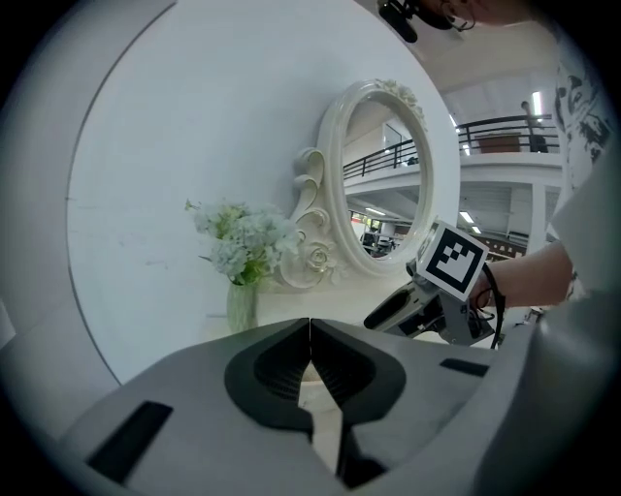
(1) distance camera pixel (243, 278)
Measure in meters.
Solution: 0.226 m
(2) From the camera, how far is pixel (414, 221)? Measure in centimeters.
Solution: 53.7 cm
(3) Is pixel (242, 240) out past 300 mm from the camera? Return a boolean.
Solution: False
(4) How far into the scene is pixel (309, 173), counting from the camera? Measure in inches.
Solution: 11.6 in
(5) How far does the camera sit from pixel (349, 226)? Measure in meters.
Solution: 0.342 m
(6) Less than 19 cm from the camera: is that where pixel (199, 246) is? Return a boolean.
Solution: False
